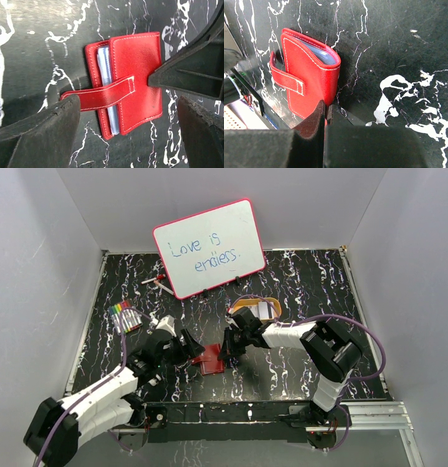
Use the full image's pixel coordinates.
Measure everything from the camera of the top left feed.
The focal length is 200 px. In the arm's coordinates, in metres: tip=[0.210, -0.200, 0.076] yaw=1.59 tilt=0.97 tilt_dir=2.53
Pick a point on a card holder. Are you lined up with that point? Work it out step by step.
Card holder: pixel (135, 84)
Going straight down, the gripper lands at: (97, 88)
Offset right in the picture ≈ 0.049 m
Offset up in the picture ≈ -0.003 m
Picture right, in the arm's axes = (cos(yaw), sin(yaw)) = (cos(1.59), sin(1.59)) = (-0.019, 1.000)
Picture up, in the arm's axes = (-sin(yaw), cos(yaw)) = (-1.000, -0.019)
Move = offset right × picture right + offset up × picture up = 0.049 × (-0.019, 1.000) + (-0.003) × (-1.000, -0.019) = (0.002, 0.049) m
New position = tip + move = (0.210, -0.200) + (0.002, 0.049) = (0.212, -0.151) m
Length of the move = √(0.002² + 0.049²) = 0.049 m
Lined up (within 0.02 m)? 0.049 ≥ 0.02, so no
